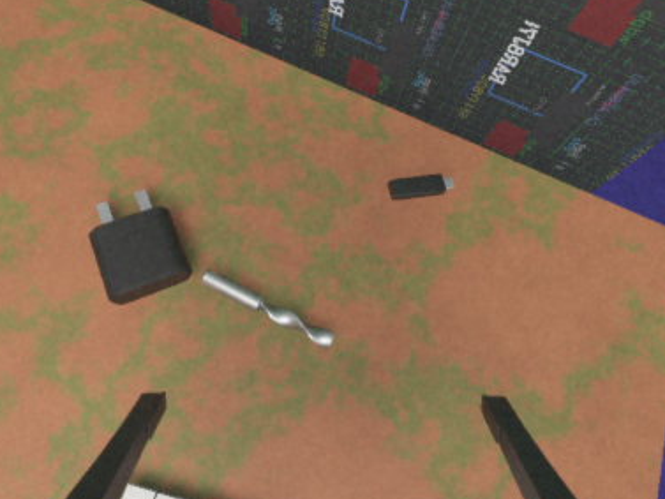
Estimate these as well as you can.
Input: Length of the straight line joining the spot at (478,369) and the plug located at (418,187)? Measure in m. Tell me briefly.
Output: Approximately 0.117 m.
Input: Please tell me the depth of the plug located at (418,187) as seen from the camera. Measure in m. Tell me briefly.
Output: About 0.322 m from the camera.
Input: Please compute the straight-line distance between the spot at (429,309) and the spot at (586,177). Measure in m. Tell me briefly.
Output: That's roughly 0.339 m.
